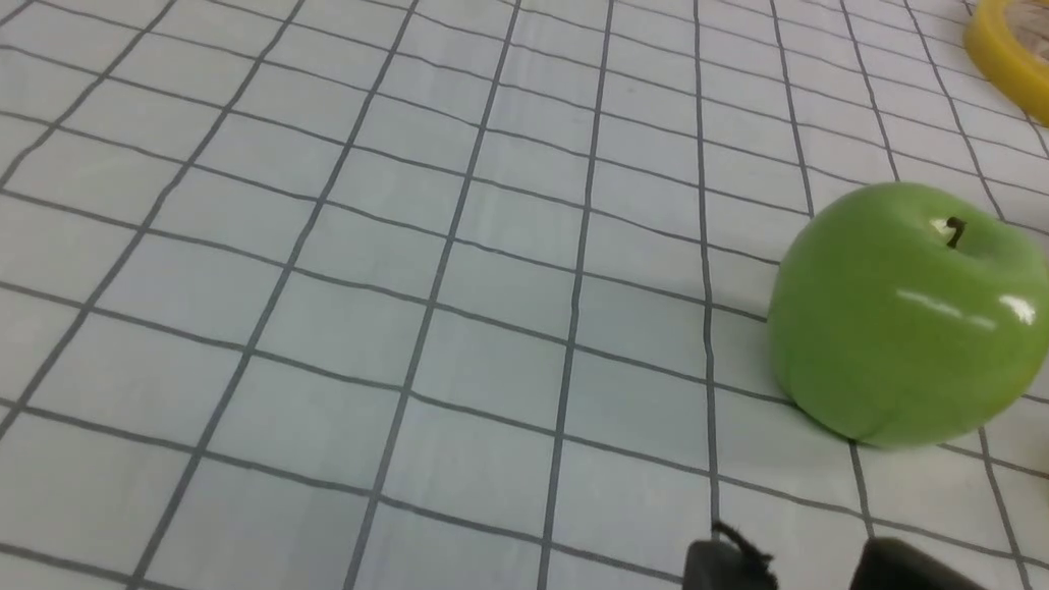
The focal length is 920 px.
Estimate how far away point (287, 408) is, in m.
0.257
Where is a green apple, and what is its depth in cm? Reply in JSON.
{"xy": [907, 313], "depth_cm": 25.8}
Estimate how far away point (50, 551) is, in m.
0.214
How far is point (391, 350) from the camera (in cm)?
28.1
